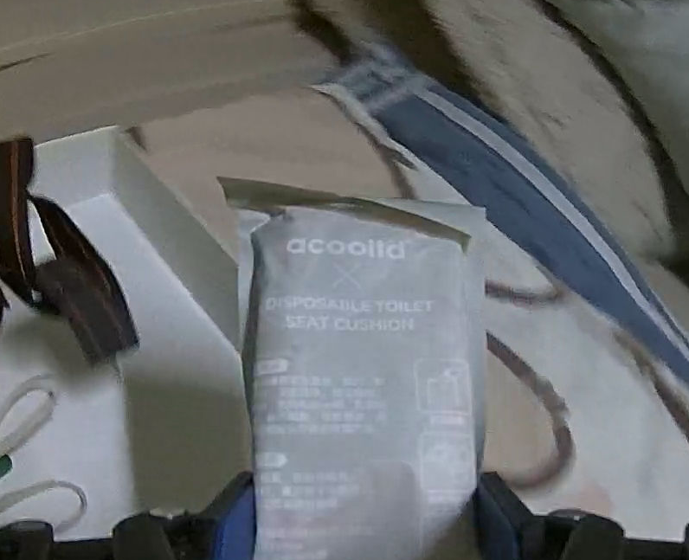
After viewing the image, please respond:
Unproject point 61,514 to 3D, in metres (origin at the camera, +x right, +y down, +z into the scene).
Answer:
(-0.127, 0.101, 0.254)

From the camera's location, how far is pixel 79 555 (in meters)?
0.084

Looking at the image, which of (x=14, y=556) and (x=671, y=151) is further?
(x=671, y=151)

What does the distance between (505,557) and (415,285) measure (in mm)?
64

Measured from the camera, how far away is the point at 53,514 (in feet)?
0.828

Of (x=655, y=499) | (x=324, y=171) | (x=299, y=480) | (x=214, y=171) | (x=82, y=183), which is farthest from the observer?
(x=324, y=171)

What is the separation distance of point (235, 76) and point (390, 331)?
0.483 m

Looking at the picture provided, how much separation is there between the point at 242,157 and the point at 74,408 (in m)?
0.215

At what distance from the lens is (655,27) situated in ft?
1.453

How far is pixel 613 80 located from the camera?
49.1 cm

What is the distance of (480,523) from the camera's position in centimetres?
12.0

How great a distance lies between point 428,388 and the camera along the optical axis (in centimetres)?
13.4

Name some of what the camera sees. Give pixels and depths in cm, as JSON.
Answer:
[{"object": "box", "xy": [178, 244], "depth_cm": 35.5}, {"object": "bedsheet", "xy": [620, 420], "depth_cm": 35.9}]

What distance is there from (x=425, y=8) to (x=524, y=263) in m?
0.269

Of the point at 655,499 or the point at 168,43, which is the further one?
the point at 168,43

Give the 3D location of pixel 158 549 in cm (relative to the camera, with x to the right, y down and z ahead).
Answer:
(-2.6, 3.6, 8.0)

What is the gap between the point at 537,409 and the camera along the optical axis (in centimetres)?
36.1

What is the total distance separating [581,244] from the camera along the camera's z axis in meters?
0.460
